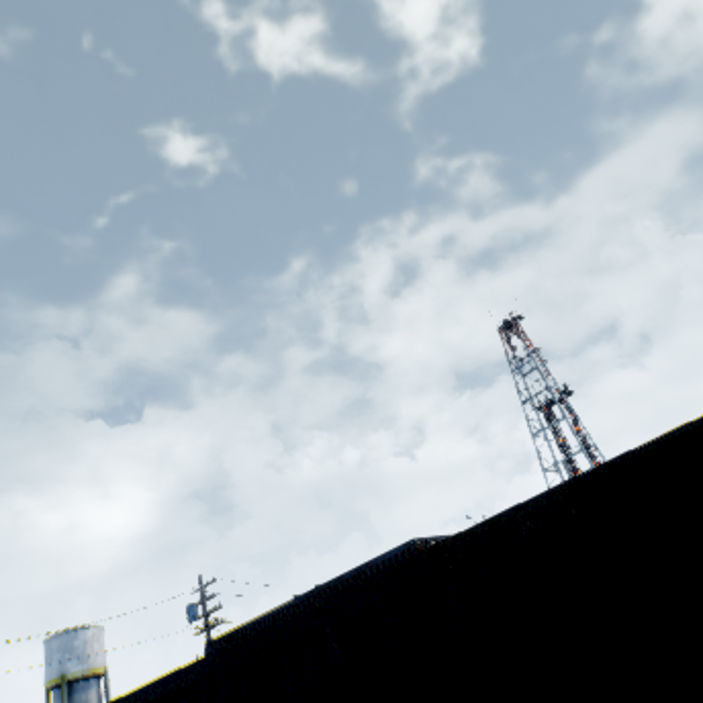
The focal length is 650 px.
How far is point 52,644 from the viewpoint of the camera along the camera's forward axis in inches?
1932

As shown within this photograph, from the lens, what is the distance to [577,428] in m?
73.2

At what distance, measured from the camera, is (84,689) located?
158 ft

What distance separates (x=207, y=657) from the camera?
5.96 m

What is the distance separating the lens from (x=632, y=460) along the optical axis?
3529mm

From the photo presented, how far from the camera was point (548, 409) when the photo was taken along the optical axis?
76797 mm
